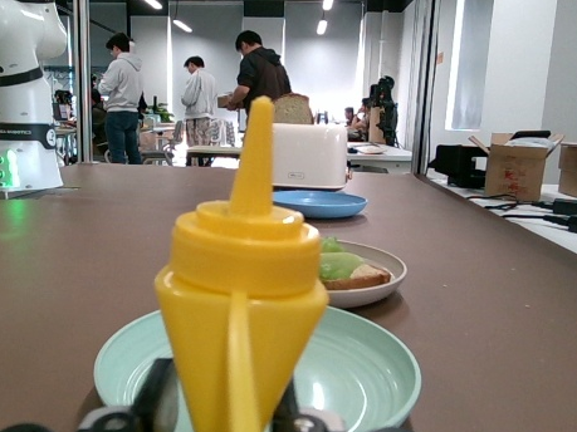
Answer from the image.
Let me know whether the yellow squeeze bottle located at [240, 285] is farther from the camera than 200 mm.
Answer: no
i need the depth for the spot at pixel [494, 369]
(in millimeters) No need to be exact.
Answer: 360
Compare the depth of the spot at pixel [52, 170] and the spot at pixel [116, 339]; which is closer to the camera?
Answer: spot at pixel [116, 339]
